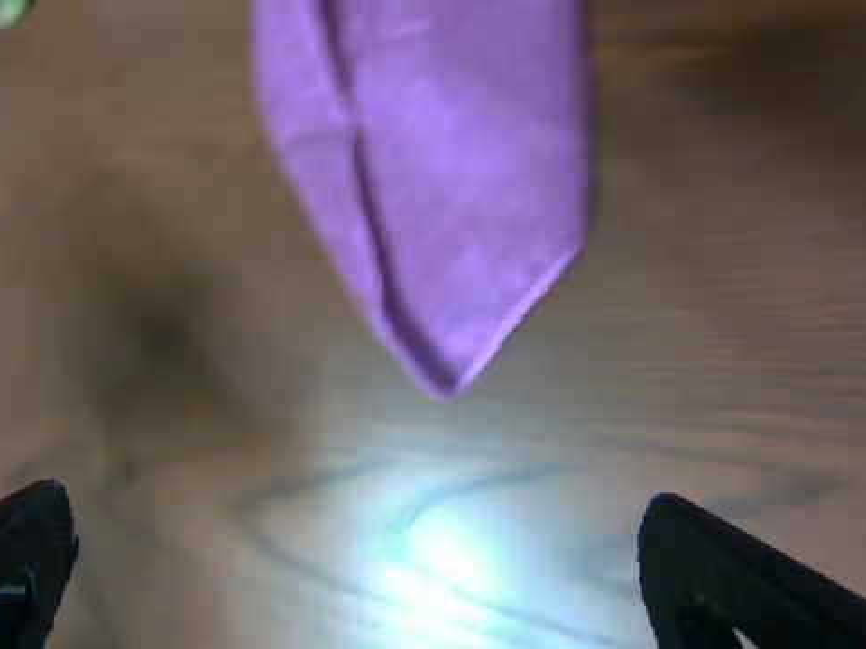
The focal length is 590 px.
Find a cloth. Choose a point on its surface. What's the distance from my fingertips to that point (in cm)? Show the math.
Where the fingertips would meet: pixel (350, 537), depth ≈ 9.5 cm
Cloth: pixel (439, 164), depth ≈ 29.0 cm
Forward = object depth - fingertip depth = 29.0 - 9.5 = 19.5 cm
Right of the fingertips ≈ 4.4 cm
Down from the fingertips ≈ -11.3 cm
Total distance = √(forward² + right² + down²) = √(19.5² + 4.4² + (-11.3)²) = 23.0 cm
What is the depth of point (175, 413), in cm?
36.9
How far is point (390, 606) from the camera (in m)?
0.308
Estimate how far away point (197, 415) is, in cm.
36.1
